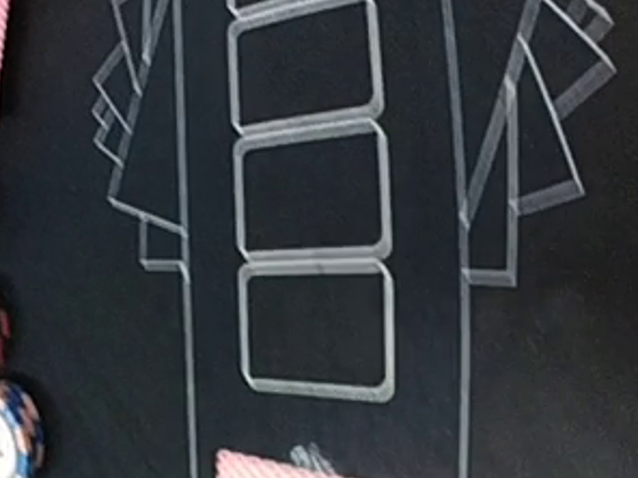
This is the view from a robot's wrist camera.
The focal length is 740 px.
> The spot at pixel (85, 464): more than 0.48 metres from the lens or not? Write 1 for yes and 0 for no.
0
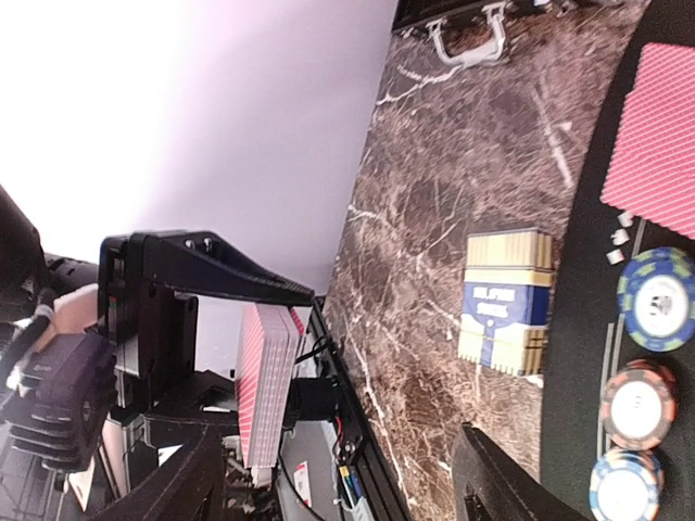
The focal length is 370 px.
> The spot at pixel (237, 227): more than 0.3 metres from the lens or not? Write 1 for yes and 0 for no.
1
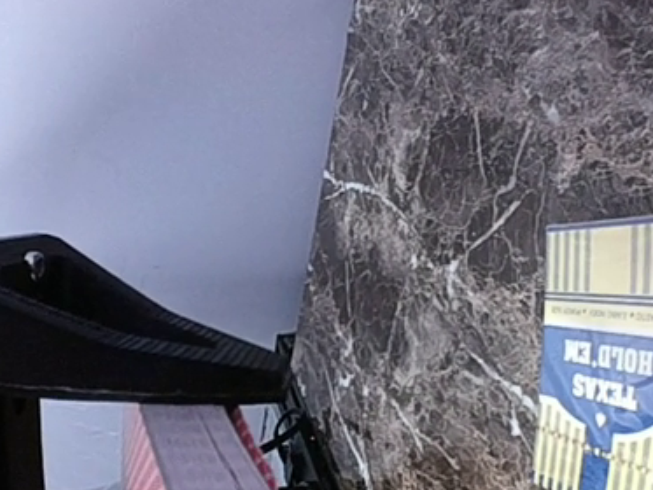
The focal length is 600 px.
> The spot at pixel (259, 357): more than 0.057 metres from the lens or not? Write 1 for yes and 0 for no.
1
